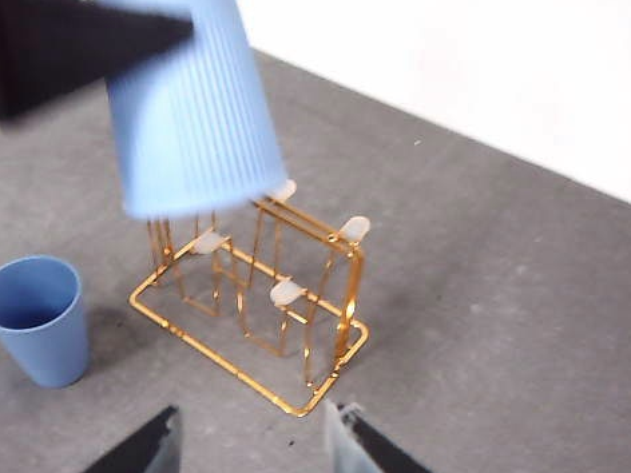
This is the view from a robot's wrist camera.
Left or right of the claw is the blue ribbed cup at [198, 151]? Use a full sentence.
From the hand's current position, the blue ribbed cup at [198, 151] is to the left.
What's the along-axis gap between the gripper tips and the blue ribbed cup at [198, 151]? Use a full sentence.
Along where the gripper points, the separation between its tips and the blue ribbed cup at [198, 151] is 16.2cm.
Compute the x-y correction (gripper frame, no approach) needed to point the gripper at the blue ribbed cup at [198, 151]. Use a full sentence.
To line the gripper up with the blue ribbed cup at [198, 151] in its own frame, it should move 2.9cm to the left and 4.0cm up.
